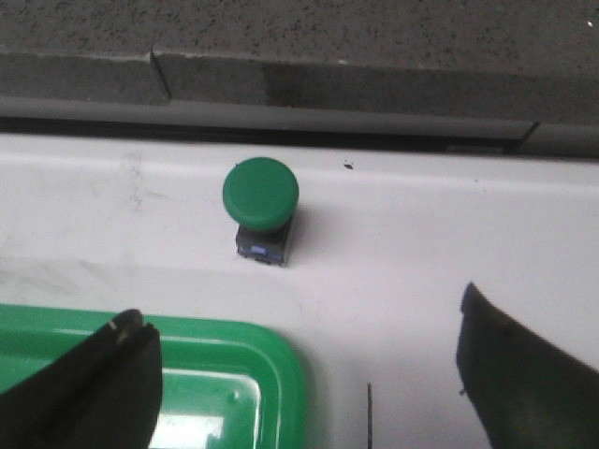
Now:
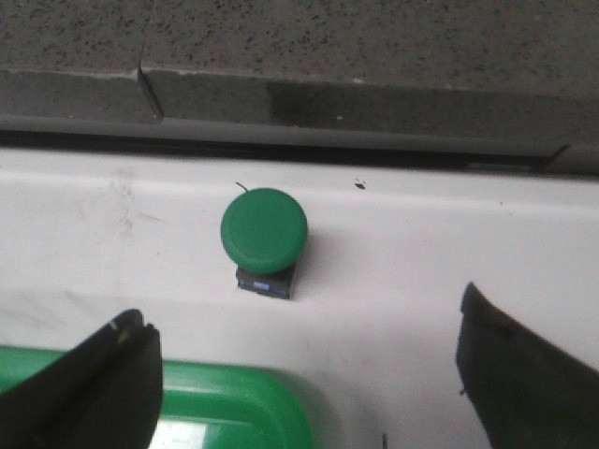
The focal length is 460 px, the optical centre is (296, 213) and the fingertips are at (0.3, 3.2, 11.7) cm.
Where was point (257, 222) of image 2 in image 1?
[255, 185]
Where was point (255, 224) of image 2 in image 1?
[252, 186]
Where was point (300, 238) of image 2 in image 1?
[294, 198]
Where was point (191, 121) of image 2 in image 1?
[195, 103]
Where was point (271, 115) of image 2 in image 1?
[267, 96]
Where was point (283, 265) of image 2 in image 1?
[278, 222]
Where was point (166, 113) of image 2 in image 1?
[173, 95]
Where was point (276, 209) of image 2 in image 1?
[271, 174]
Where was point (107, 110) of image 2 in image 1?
[121, 93]
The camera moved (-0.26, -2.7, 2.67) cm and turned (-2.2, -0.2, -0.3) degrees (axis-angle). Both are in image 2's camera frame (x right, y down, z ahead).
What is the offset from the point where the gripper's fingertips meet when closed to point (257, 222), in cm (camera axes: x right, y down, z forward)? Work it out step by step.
In image 1: (255, 185)
Lens distortion: small
Without the rotation = (255, 185) rotated by (2.2, 0.2, 0.3) degrees = (257, 167)
Shift in y = 167 - 222 = -55 px
Pixels from centre = 167 - 213 = -46 px
Depth = (focal length * move down - pixels from centre * move ahead) / shift = (460 * (-2.7) - (-46) * 2.67) / (-55) = (-1242 - (-122.82)) / (-55) = -1119.18 / (-55) = 20.3 cm
Right of the camera = (x - centre x) * depth / focal length = (257 - 296) * 20.3 / 460 = -1.7 cm
Down from the camera = (y - centre y) * depth / focal length = (222 - 213) * 20.3 / 460 = 0.4 cm
From the fingertips = (right, down, depth) - fingertips = (-1.7, 0.4, 20.3) - (0.3, 3.2, 11.7) = (-2.0, -2.8, 8.6) cm
Between the fingers? no
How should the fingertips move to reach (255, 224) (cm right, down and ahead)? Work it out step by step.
In image 1: (252, 186)
Lens distortion: small
Without the rotation = (252, 186) rotated by (2.2, 0.2, 0.3) degrees = (254, 168)
Shift in y = 168 - 224 = -56 px
Pixels from centre = 168 - 213 = -45 px
Depth = (focal length * move down - pixels from centre * move ahead) / shift = (460 * (-2.7) - (-45) * 2.67) / (-56) = (-1242 - (-120.15)) / (-56) = -1121.85 / (-56) = 20.0 cm
Right of the camera = (x - centre x) * depth / focal length = (255 - 296) * 20.0 / 460 = -1.8 cm
Down from the camera = (y - centre y) * depth / focal length = (224 - 213) * 20.0 / 460 = 0.5 cm
From the fingertips = (right, down, depth) - fingertips = (-1.8, 0.5, 20.0) - (0.3, 3.2, 11.7) = (-2.1, -2.7, 8.3) cm
Between the fingers? no
